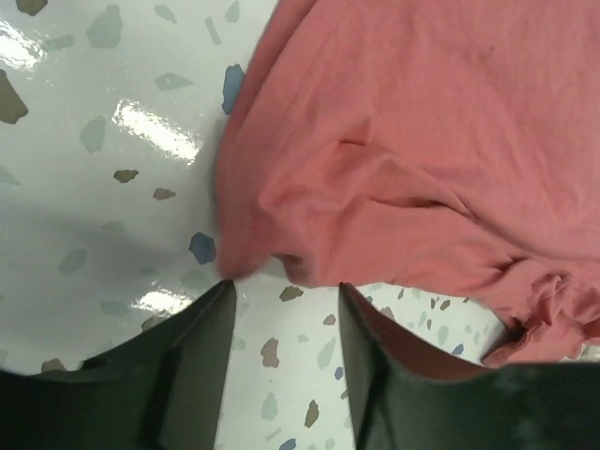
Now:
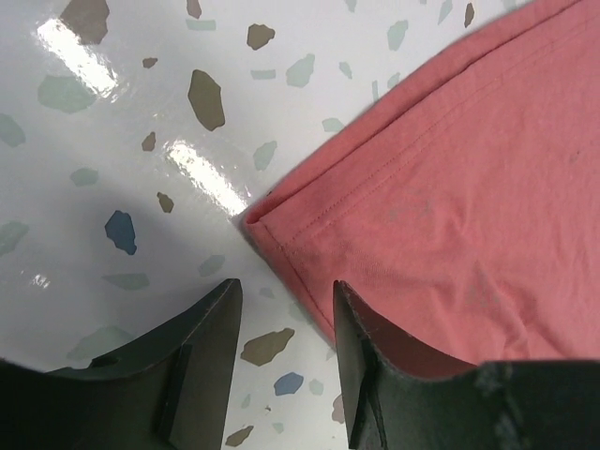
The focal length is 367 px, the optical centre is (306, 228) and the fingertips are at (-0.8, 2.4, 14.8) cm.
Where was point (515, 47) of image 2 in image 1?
out of view
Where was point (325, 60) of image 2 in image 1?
[133, 6]
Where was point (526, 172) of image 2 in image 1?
[426, 81]
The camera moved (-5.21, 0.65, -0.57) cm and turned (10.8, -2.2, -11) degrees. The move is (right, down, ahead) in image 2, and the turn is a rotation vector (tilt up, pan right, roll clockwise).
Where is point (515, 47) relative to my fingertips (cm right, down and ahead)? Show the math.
Match in image 1: out of view, so can't triangulate
Estimated depth ≈ 21.7 cm
Right of the camera ≈ 12.6 cm
Down from the camera ≈ -10.9 cm
Offset = (right, down, depth) - fingertips = (12.6, -10.9, 21.7) - (-0.8, 2.4, 14.8) = (13.4, -13.3, 6.9) cm
Between the fingers? no
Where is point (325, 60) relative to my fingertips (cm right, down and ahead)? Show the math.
Match in image 1: (133, 6)
Lens distortion: small
Corrected for the turn = (133, 6) rotated by (-10.8, 2.2, 11) degrees = (199, 70)
Parallax in x = 199 - 325 = -126 px
Pixels from centre = 199 - 306 = -107 px
Depth = (focal length · move right - pixels from centre · move ahead) / parallax = (367 · (-5.21) - (-107) · (-0.57)) / (-126) = (-1912.07 - 60.99) / (-126) = -1973.06 / (-126) = 15.7 cm
Right of the camera = (x - centre x) · depth / focal length = (325 - 306) · 15.7 / 367 = 0.8 cm
Down from the camera = (y - centre y) · depth / focal length = (60 - 228) · 15.7 / 367 = -7.2 cm
Offset = (right, down, depth) - fingertips = (0.8, -7.2, 15.7) - (-0.8, 2.4, 14.8) = (1.6, -9.6, 0.9) cm
Between the fingers? no
